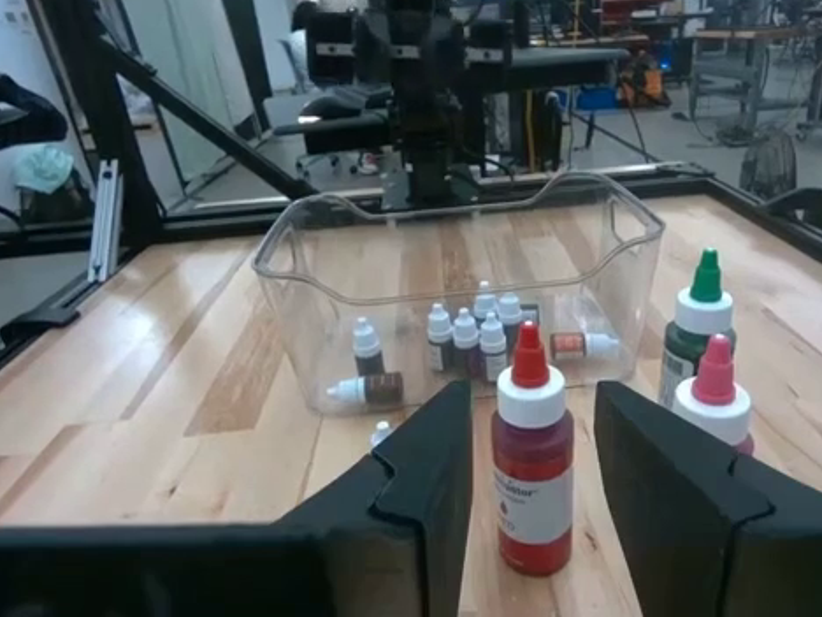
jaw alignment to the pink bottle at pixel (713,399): Right: 7cm, down: 5cm
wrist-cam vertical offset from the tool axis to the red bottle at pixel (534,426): Down: 7cm
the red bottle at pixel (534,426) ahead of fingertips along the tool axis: 9cm
